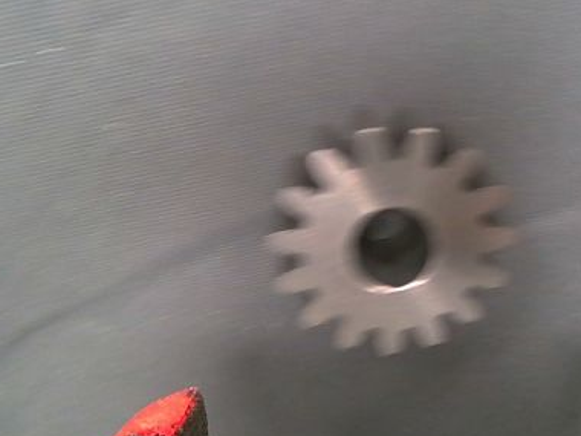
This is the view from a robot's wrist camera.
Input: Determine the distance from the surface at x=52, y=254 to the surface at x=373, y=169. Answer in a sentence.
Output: It comes to 73 millimetres.
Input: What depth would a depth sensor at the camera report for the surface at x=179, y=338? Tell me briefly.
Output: Looks like 133 millimetres.
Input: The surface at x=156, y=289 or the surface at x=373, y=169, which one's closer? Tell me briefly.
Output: The surface at x=373, y=169, it seems.
